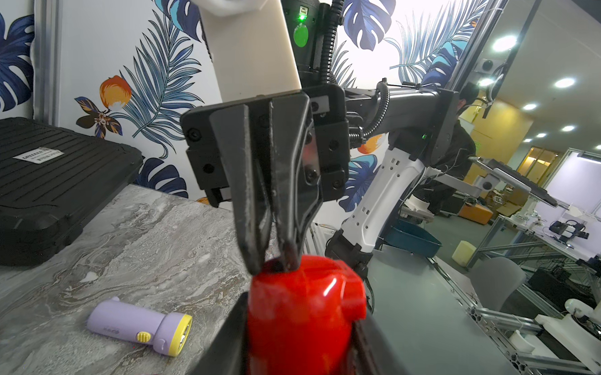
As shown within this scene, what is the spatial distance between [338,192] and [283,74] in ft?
0.27

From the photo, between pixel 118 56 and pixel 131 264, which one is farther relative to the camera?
pixel 118 56

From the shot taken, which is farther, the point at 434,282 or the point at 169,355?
the point at 434,282

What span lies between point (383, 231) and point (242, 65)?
0.44 metres

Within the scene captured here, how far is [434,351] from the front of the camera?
498 millimetres

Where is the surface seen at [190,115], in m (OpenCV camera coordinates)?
(-0.064, -0.040, 0.131)

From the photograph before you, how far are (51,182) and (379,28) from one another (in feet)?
2.50

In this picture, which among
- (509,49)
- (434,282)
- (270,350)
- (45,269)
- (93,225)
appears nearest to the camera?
(270,350)

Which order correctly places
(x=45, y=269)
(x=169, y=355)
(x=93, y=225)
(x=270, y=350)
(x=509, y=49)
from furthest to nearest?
(x=509, y=49) → (x=93, y=225) → (x=45, y=269) → (x=169, y=355) → (x=270, y=350)

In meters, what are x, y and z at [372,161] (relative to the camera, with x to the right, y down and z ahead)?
(0.236, -0.082, 0.739)

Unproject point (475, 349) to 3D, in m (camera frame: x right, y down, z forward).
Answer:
(0.416, 0.360, 0.550)

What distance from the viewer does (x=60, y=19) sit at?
1.651ft

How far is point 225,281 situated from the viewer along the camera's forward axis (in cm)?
46.3

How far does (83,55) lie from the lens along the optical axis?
0.53 meters

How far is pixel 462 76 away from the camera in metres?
0.60

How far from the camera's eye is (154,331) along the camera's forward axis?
12.40 inches

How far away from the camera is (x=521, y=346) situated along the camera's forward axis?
597 mm

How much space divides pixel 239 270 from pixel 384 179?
0.35 m

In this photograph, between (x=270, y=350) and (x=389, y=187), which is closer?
(x=270, y=350)

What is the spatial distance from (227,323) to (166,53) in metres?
0.66

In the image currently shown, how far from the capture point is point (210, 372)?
0.06 metres

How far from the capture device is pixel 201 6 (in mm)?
105

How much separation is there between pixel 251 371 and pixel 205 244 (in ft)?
1.65
